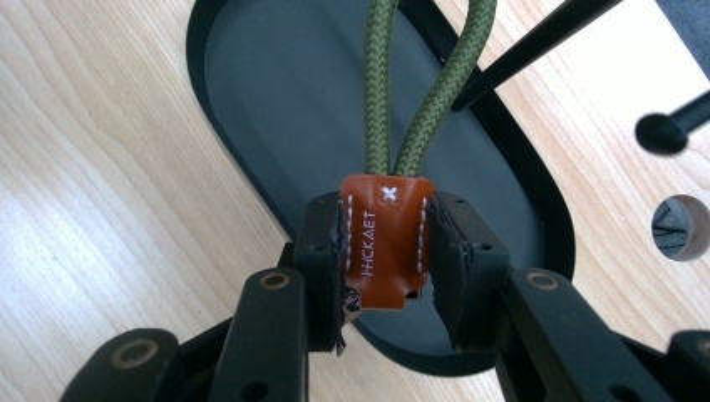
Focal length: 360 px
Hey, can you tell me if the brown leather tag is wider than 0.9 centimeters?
yes

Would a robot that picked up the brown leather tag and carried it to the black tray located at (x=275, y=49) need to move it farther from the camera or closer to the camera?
farther

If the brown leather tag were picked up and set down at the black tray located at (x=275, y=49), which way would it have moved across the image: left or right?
left

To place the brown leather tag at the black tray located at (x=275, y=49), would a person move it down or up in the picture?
up

